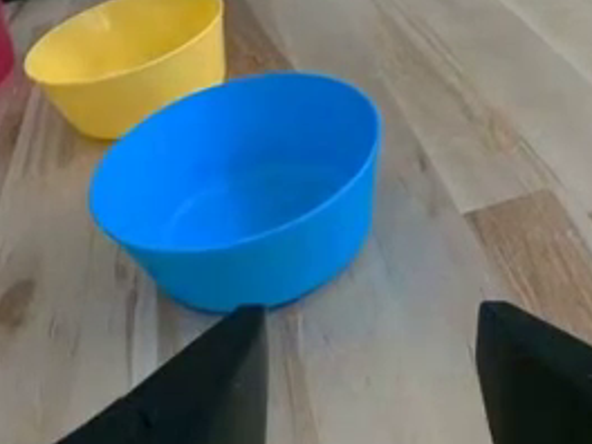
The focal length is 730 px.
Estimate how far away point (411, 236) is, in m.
0.301
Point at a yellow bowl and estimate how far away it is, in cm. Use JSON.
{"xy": [149, 72], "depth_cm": 37.5}
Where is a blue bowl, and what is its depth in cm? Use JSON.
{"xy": [234, 185], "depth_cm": 35.1}
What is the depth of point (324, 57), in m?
0.446
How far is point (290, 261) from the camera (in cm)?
26.0
